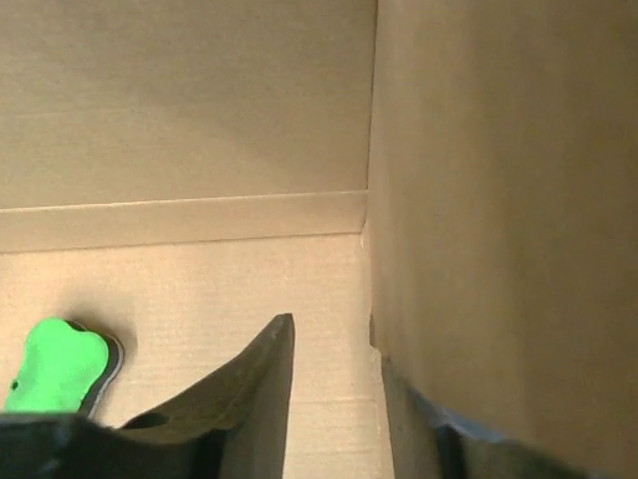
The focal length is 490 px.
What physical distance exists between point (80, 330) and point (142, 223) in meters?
0.06

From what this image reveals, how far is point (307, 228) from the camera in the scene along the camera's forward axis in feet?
0.77

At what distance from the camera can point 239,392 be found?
8.9cm

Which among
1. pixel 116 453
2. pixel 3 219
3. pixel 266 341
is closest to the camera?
pixel 116 453

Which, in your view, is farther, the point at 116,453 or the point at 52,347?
the point at 52,347

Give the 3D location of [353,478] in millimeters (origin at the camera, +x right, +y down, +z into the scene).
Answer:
(16, 111, 220)

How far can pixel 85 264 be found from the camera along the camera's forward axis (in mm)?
248

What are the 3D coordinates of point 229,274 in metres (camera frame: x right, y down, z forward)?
(-0.044, 0.017, 0.243)

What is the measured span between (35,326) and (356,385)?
0.491 ft

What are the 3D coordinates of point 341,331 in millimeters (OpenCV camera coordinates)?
(11, 44, 233)

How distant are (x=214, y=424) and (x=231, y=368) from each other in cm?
3.0

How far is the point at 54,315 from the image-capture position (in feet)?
0.80

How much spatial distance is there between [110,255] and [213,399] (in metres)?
0.19

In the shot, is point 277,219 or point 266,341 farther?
point 277,219

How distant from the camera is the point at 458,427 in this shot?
6.7cm

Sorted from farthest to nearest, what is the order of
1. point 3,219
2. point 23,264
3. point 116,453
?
point 23,264
point 3,219
point 116,453

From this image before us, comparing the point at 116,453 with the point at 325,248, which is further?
the point at 325,248

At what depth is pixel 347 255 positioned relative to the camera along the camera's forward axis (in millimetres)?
240

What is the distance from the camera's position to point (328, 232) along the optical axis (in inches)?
9.39

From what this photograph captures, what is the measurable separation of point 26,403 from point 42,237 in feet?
0.25

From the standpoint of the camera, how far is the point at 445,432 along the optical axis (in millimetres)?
65

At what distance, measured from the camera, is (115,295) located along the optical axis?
244 millimetres

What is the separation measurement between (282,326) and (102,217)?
4.91 inches
